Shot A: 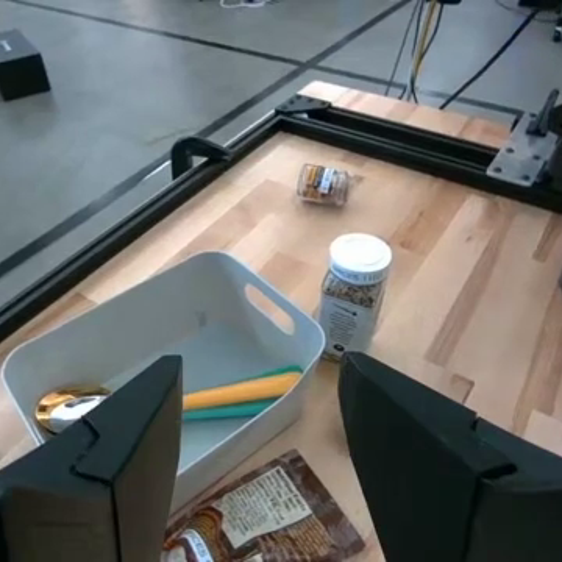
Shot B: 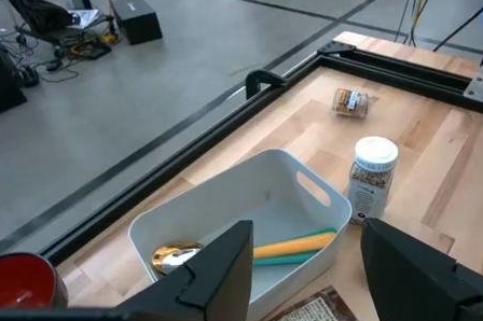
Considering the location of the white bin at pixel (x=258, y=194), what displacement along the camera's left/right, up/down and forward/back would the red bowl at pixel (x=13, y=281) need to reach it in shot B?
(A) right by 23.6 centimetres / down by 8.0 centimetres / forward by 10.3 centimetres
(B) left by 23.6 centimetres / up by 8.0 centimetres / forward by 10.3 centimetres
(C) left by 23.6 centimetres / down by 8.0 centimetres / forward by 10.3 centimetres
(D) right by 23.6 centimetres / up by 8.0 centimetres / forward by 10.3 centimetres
(D) right by 23.6 centimetres / up by 8.0 centimetres / forward by 10.3 centimetres

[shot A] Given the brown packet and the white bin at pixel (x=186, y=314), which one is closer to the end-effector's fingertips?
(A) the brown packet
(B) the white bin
(A) the brown packet

